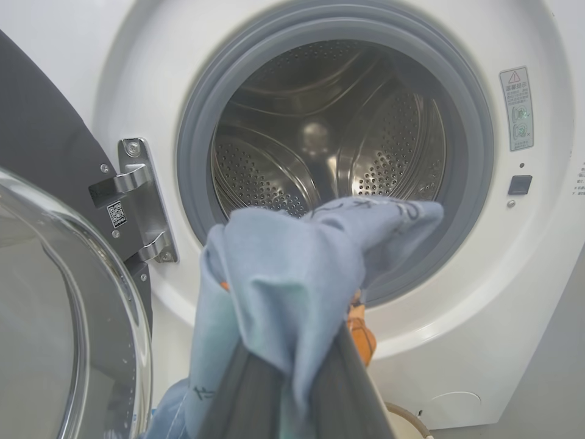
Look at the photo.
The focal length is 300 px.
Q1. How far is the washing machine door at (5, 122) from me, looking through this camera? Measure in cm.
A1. It's about 17.8 centimetres away.

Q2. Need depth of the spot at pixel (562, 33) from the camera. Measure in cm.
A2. I'd estimate 23.9 centimetres.

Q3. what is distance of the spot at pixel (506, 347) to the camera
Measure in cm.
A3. Looks like 41.5 centimetres.

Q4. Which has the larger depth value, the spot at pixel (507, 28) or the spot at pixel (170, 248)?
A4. The spot at pixel (170, 248).

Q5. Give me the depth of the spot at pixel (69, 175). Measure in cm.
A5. I'd say 22.6 centimetres.

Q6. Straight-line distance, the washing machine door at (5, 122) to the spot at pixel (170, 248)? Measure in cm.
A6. It comes to 20.8 centimetres.

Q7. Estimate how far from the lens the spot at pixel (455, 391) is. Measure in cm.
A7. It's roughly 46.2 centimetres from the lens.

